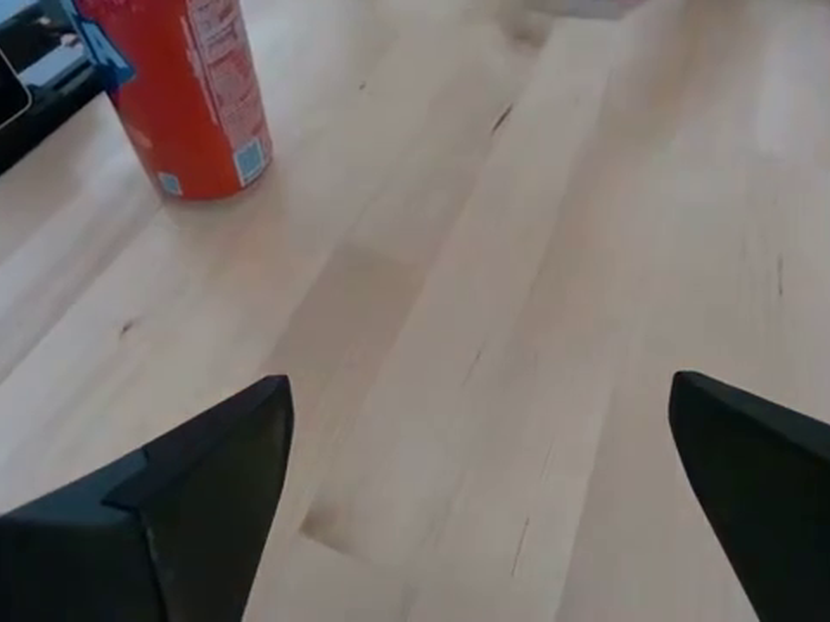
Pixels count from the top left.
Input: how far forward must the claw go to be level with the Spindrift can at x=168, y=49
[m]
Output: 0.136 m from the fingertips.
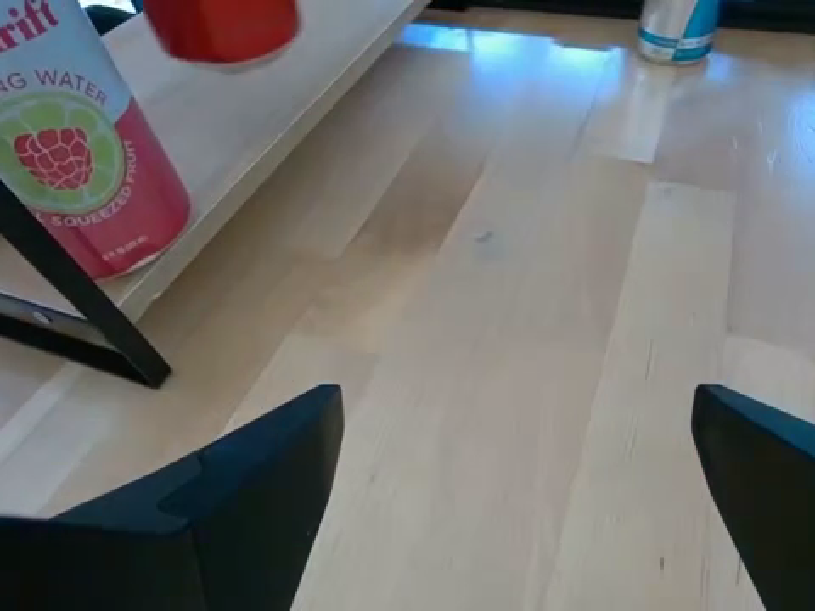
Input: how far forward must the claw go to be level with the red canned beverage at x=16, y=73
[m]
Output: 0.072 m from the fingertips.
